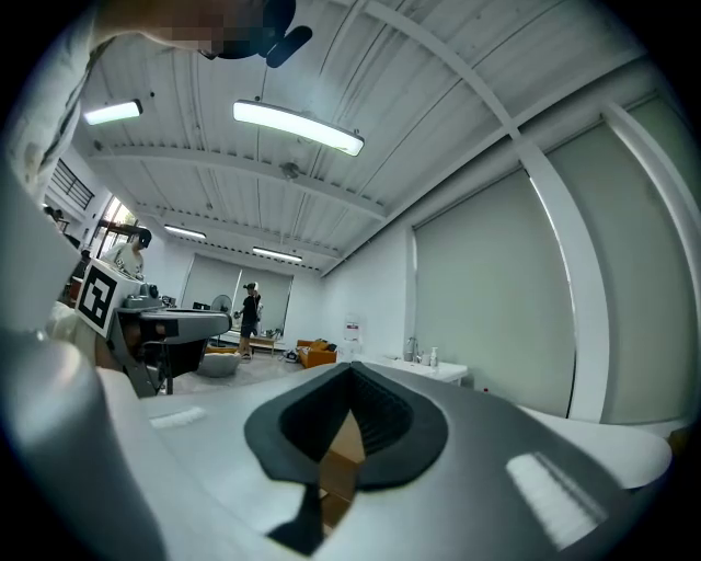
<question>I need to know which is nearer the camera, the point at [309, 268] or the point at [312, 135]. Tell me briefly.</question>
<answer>The point at [312, 135] is in front.</answer>
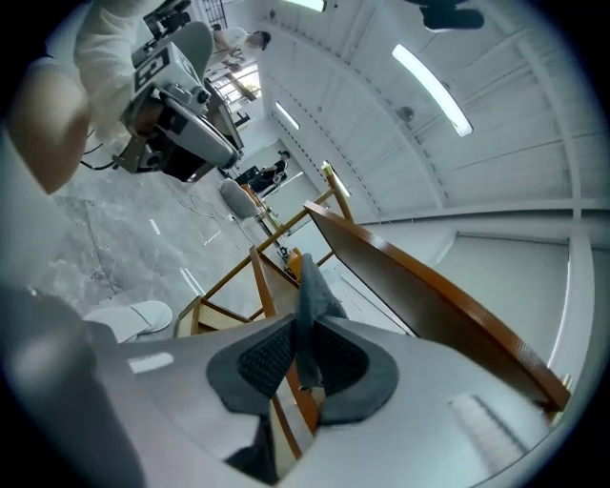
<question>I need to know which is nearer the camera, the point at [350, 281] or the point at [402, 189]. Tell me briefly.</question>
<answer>The point at [350, 281] is in front.</answer>
